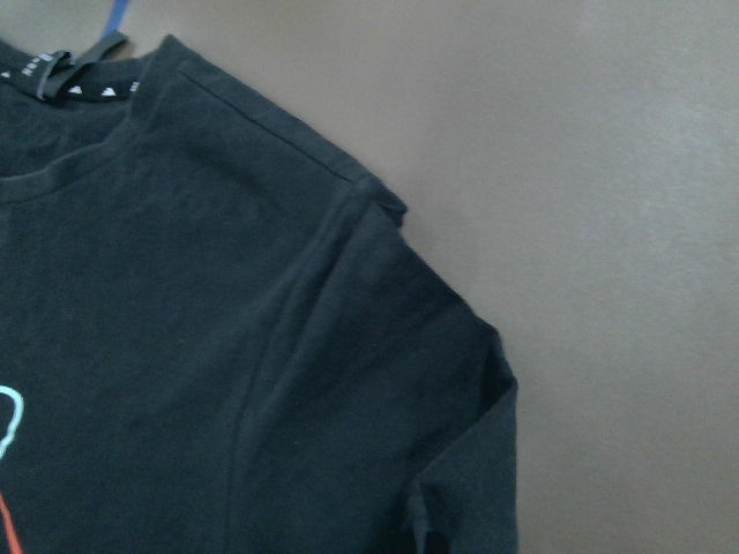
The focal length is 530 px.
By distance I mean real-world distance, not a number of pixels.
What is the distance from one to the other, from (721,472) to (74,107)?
0.364 meters

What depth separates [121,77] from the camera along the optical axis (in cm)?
30.6

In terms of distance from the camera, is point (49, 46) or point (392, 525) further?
point (49, 46)

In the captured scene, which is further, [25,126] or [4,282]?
[25,126]

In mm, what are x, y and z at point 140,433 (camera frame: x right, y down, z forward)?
(-104, 71, 240)

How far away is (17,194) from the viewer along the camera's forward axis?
0.972ft

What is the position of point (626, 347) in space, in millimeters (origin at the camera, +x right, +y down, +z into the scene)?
(103, 29, 216)

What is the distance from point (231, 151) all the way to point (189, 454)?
0.147m

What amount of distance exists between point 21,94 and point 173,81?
0.111 m

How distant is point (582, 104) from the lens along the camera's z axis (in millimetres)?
250

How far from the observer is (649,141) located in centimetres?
23.8

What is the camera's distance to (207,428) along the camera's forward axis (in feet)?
0.766

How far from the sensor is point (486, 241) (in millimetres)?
241

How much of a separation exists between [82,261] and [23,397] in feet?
0.237

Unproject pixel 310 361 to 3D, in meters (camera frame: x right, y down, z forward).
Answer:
(-0.026, 0.037, 0.230)

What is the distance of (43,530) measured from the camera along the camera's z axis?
0.238m

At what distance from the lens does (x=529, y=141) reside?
0.250 meters

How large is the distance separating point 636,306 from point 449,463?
10.0 centimetres

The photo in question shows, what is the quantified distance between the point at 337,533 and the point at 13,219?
24.2 cm

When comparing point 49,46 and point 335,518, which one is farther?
point 49,46

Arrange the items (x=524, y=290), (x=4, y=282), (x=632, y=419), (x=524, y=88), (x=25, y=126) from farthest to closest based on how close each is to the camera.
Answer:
(x=25, y=126) > (x=4, y=282) > (x=524, y=88) > (x=524, y=290) > (x=632, y=419)

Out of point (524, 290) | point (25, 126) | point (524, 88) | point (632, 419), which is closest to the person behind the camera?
point (632, 419)

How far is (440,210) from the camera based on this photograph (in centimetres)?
25.0
